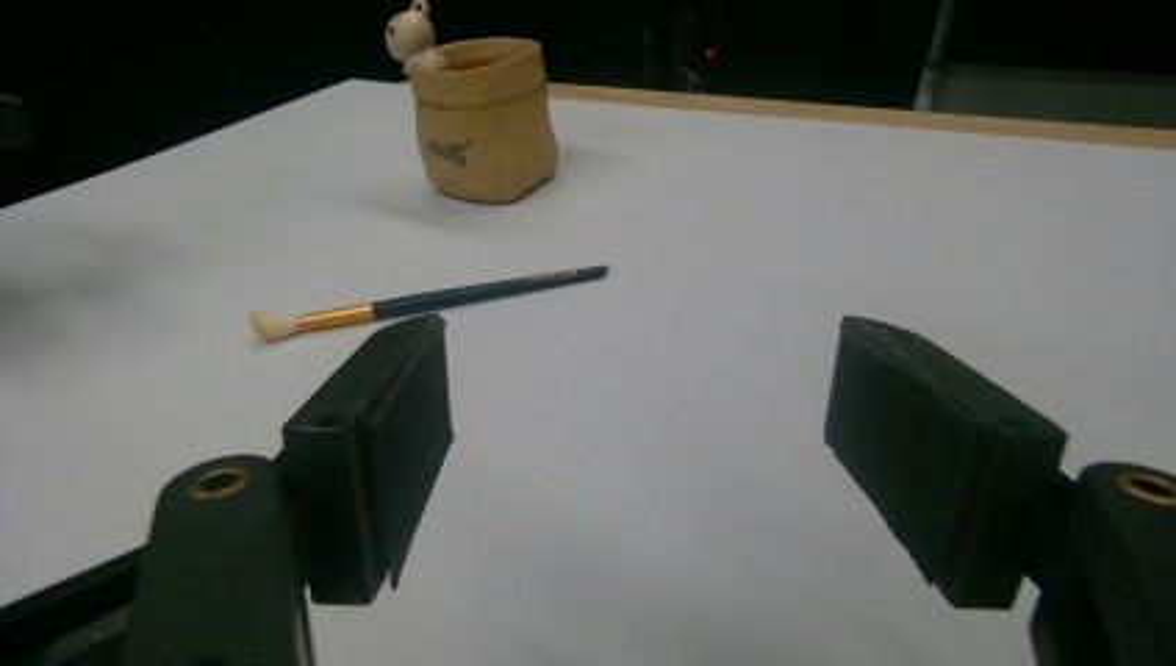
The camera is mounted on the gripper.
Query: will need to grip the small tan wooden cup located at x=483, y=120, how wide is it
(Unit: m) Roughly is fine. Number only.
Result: 0.08
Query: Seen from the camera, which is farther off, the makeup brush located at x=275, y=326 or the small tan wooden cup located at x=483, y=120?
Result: small tan wooden cup
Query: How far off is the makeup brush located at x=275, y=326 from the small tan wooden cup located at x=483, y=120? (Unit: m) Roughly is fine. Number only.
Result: 0.15
